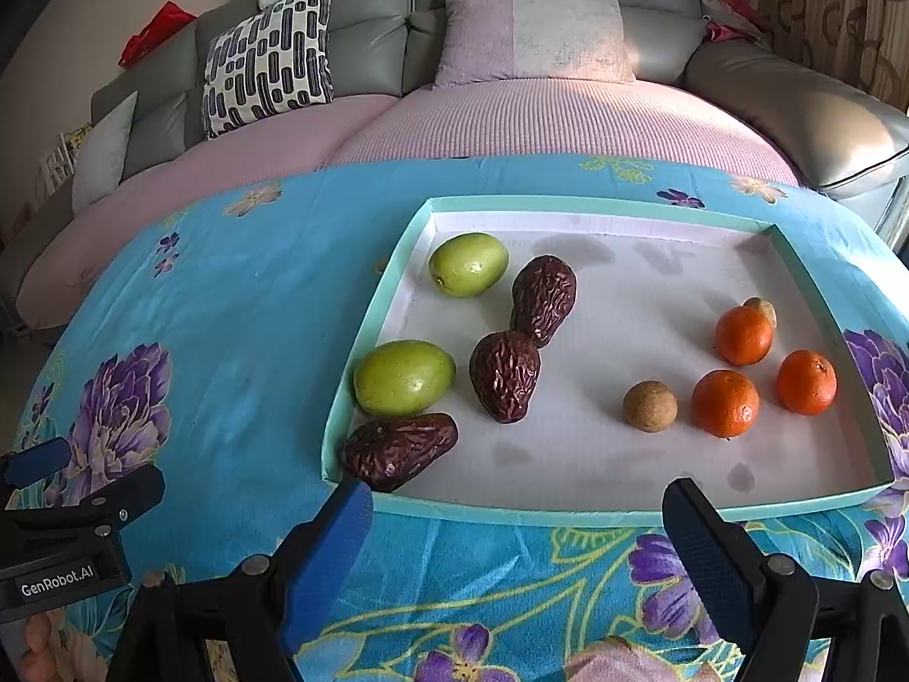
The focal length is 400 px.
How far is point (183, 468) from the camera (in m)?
0.18
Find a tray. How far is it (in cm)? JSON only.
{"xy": [659, 271], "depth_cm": 27.1}
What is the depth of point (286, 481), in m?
0.18
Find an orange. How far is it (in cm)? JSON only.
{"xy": [724, 400], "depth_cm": 17.3}
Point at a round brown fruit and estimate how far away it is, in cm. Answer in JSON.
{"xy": [648, 407], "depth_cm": 18.3}
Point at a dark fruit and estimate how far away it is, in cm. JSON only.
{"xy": [503, 362], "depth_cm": 18.8}
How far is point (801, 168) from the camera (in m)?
0.44
